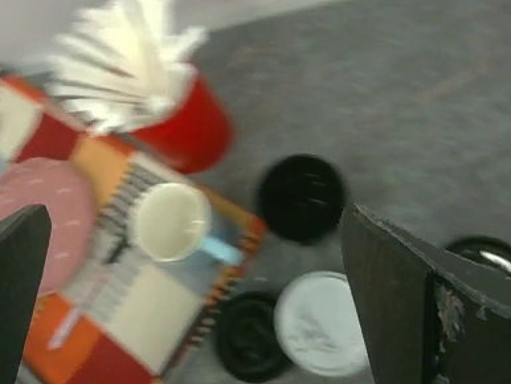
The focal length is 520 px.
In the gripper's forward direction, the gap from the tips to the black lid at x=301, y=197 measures 0.229 meters.
